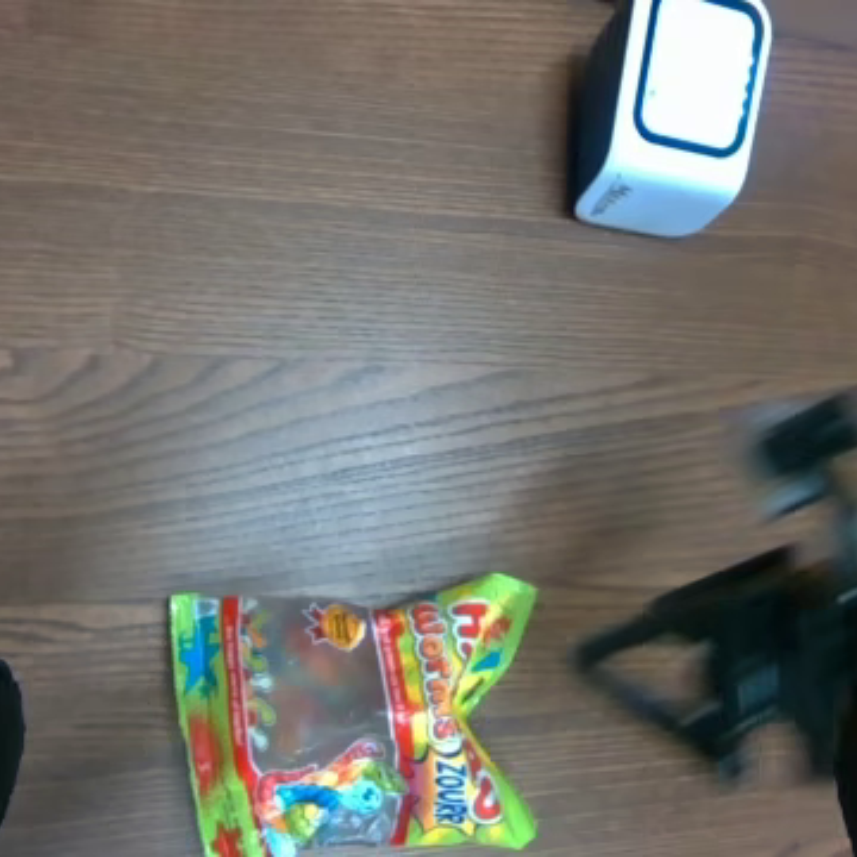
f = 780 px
From the hand's current position, the packet at (332, 689) is to the left.
Moving straight along its axis, the tool tip reaches the level of the packet at (332, 689) after 20 cm.
